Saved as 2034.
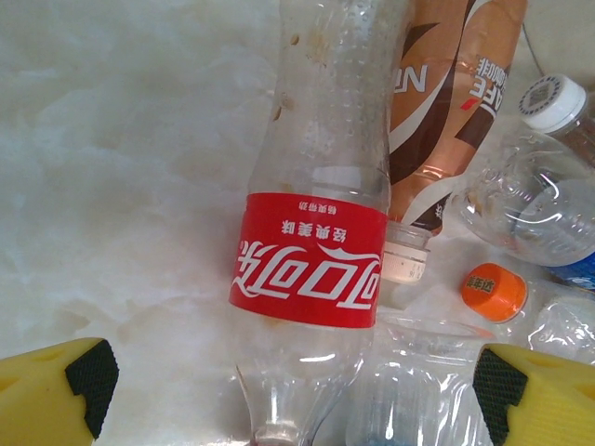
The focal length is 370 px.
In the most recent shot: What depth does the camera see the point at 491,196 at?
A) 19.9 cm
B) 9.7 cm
A) 19.9 cm
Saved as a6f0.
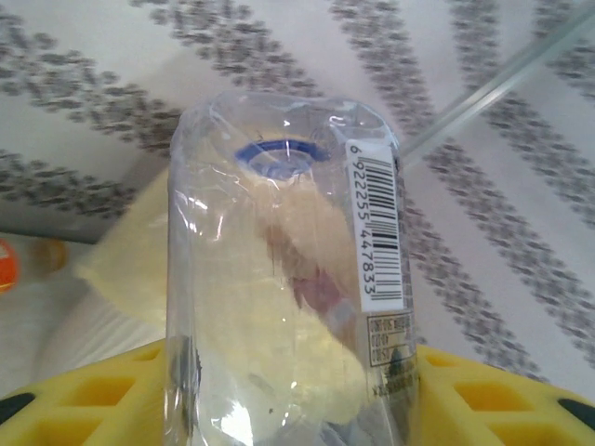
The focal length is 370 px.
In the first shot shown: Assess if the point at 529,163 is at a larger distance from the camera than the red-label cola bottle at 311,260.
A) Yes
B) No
A) Yes
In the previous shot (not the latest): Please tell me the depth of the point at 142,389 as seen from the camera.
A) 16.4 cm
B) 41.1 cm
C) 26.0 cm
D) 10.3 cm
A) 16.4 cm
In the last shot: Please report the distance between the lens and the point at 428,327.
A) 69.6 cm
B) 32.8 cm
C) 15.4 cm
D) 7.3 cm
A) 69.6 cm
